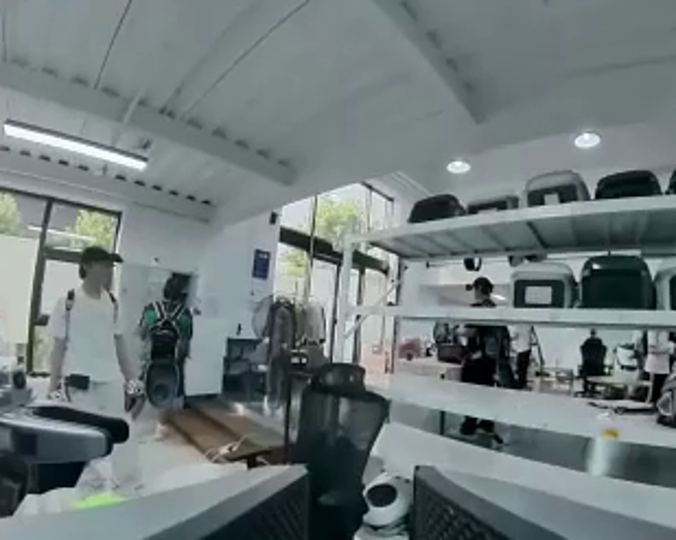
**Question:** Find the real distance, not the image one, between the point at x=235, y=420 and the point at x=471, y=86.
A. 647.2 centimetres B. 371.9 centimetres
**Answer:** B. 371.9 centimetres

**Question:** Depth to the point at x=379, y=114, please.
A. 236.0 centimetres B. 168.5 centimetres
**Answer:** A. 236.0 centimetres

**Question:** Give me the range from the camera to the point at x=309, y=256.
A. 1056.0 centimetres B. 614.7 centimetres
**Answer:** B. 614.7 centimetres

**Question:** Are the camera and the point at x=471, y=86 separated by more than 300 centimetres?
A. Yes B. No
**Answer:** B. No

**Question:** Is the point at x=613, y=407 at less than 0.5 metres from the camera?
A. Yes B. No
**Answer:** B. No

